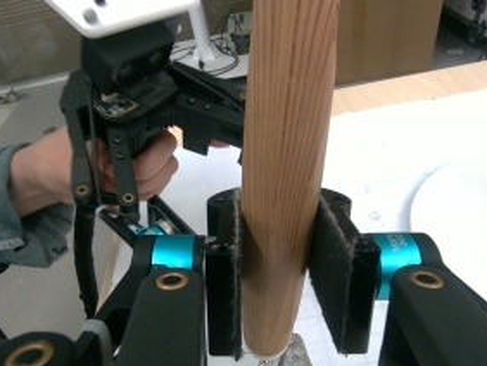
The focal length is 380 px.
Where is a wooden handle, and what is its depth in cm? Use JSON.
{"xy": [294, 23], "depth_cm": 6.7}
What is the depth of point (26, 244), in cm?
32.2
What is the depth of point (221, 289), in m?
0.076
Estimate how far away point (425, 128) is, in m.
0.414
